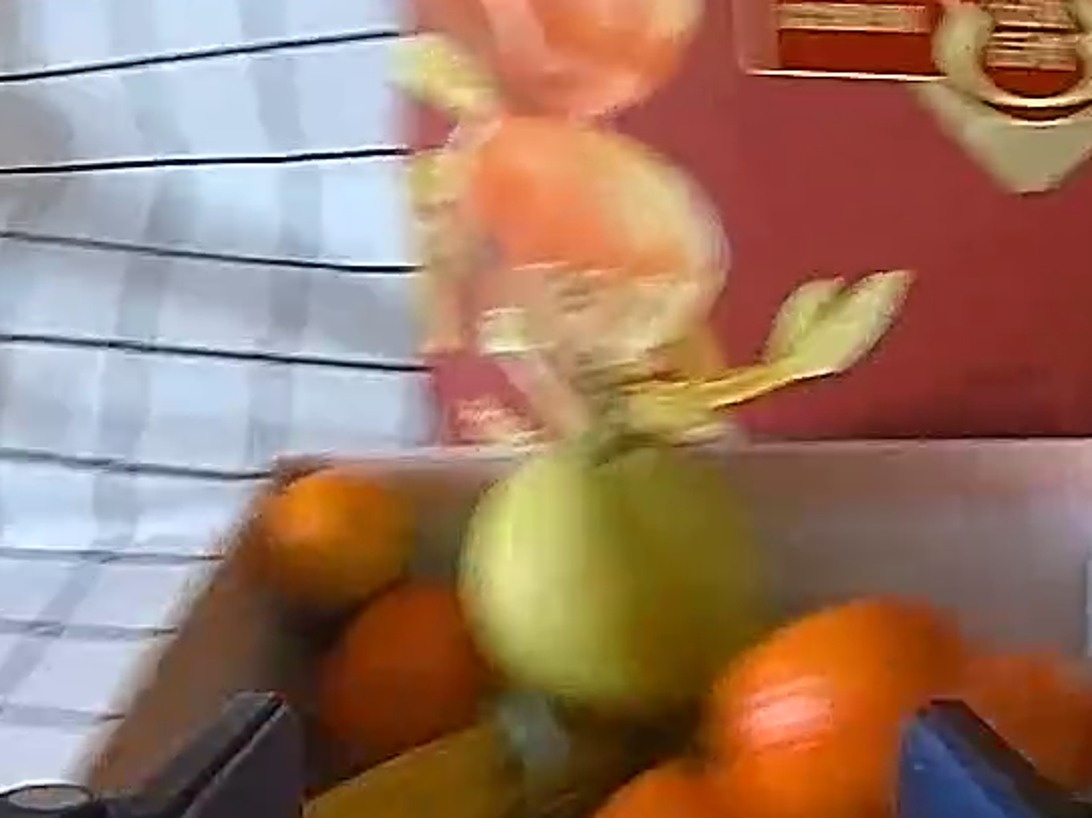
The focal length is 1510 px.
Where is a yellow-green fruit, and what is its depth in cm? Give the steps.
Pixel: (603, 563)
Edge pixels: (462, 581), (758, 581)
Span in the image = 758 - 462 = 296 px
Actual span ≈ 6.1 cm
Distance = focal length × actual span / span in the image = 1510 × 6.1 / 296 = 31.1 cm
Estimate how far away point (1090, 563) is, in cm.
32.0
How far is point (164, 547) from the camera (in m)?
0.450
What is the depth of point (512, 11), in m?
0.347
